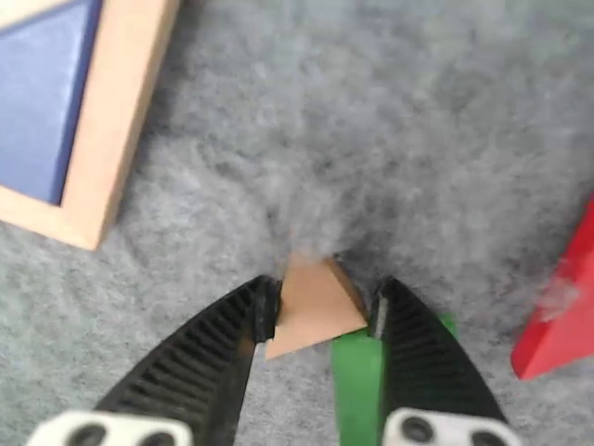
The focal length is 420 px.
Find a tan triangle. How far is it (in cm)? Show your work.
Location: (315, 311)
Opposite edges: (290, 259), (318, 343)
Apparent span = sqrt((318 - 290)**2 + (343 - 259)**2) = 89 px
True span ~ 2.5 cm
Distance from the camera = focal length * true span / apparent span = 420 * 2.5 / 89 = 11.8 cm
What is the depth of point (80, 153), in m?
0.092
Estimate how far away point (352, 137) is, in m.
0.097
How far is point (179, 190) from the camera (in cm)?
10.5
